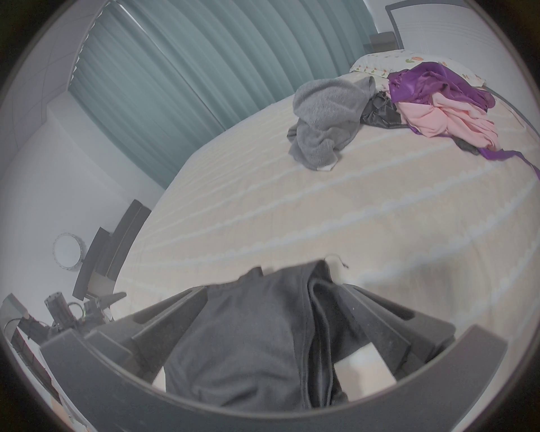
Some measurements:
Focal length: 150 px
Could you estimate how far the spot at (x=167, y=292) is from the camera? Maybe 27.4 centimeters.
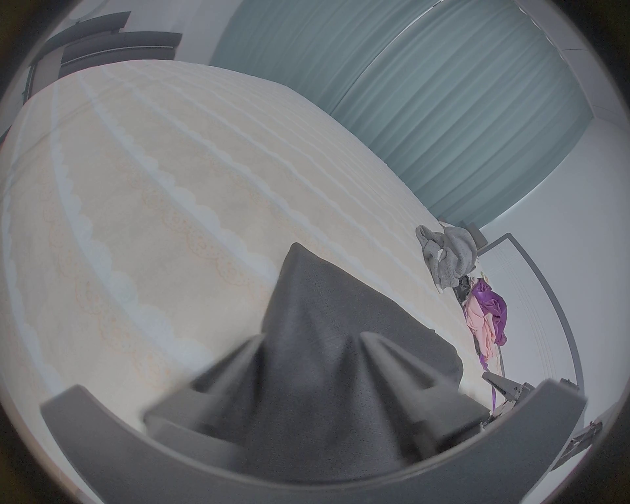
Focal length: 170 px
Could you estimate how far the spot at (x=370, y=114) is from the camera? Maybe 108.0 centimeters.
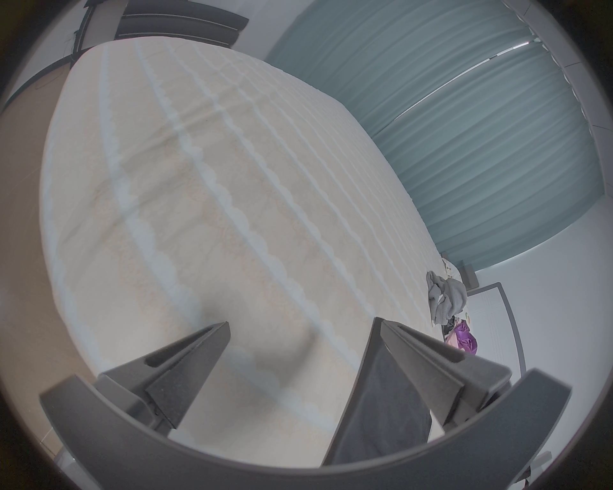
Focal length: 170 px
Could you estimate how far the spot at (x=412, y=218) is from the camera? Maybe 74.6 centimeters.
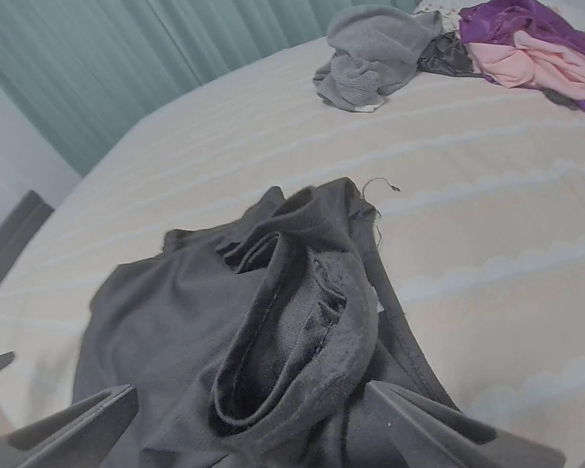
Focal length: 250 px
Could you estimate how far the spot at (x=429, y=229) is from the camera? Maybe 18.0 centimeters.
